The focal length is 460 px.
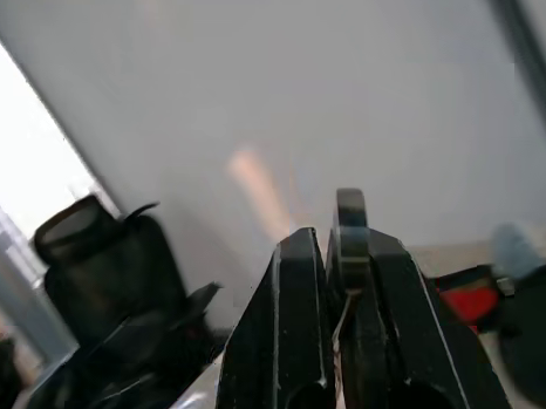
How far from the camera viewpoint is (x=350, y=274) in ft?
0.226

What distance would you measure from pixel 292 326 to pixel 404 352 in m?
0.016

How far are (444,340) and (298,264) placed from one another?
1.02 inches

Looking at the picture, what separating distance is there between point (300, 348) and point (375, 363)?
0.036ft

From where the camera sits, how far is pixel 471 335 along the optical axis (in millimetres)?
65

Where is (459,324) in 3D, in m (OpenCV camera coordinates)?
(0.027, 0.017, 0.067)

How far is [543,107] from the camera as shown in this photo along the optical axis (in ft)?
2.445

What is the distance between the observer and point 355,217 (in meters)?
0.071

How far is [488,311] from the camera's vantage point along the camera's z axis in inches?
20.51

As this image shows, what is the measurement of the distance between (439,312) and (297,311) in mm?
21

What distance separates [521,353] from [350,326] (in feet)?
1.479

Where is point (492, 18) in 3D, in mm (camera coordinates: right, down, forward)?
(360, -305, 739)

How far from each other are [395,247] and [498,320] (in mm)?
483

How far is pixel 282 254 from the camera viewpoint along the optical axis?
8.1 centimetres

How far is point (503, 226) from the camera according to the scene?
56.2cm

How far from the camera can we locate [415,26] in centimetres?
81.1

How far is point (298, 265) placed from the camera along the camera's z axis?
3.08 inches

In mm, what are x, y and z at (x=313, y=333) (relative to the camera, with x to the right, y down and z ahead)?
(6, 18, 64)

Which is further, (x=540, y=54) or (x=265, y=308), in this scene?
(x=540, y=54)
